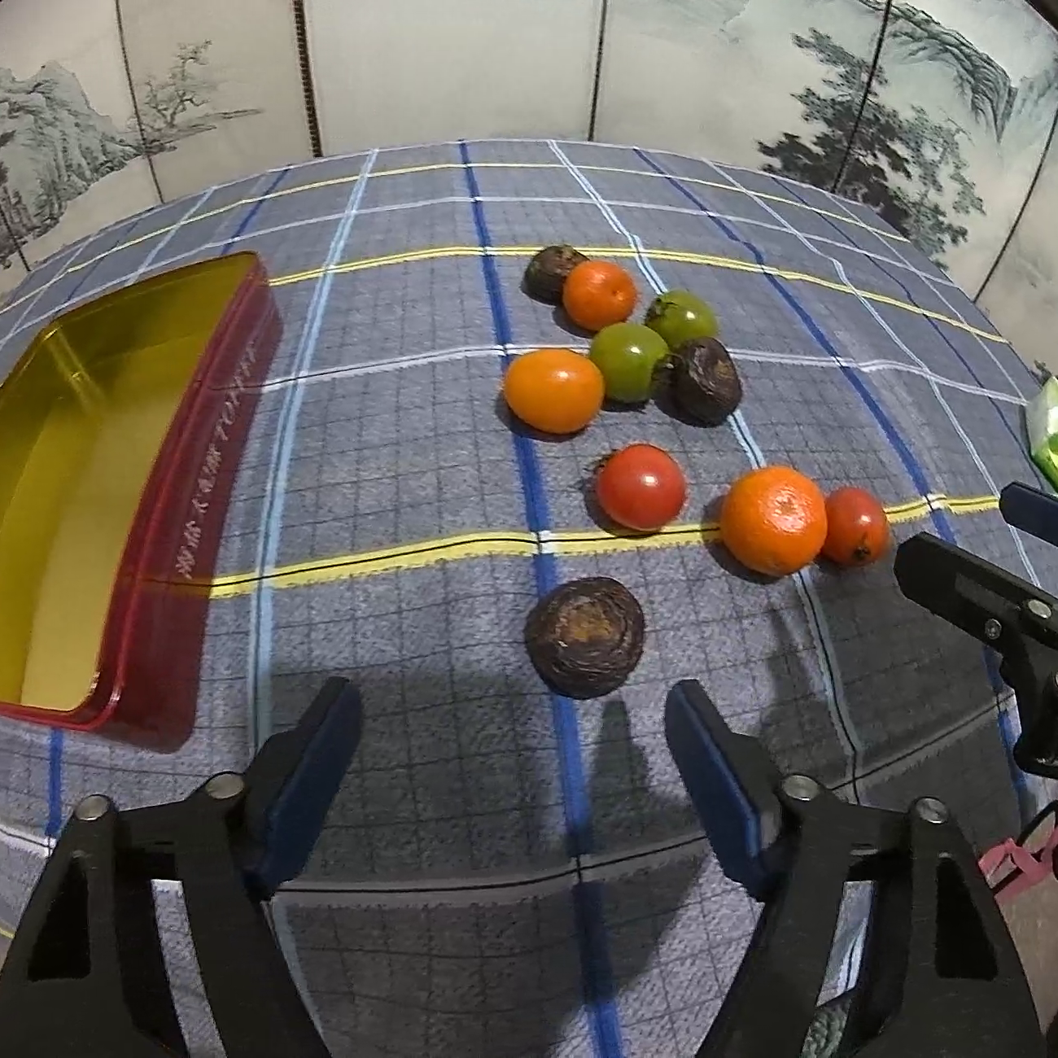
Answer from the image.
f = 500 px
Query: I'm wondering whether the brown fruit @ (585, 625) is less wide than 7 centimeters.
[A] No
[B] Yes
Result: B
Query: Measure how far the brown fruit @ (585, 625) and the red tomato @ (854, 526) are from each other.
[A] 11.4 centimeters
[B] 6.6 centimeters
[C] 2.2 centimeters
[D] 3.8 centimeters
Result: A
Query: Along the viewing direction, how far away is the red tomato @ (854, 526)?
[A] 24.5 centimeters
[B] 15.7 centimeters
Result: B
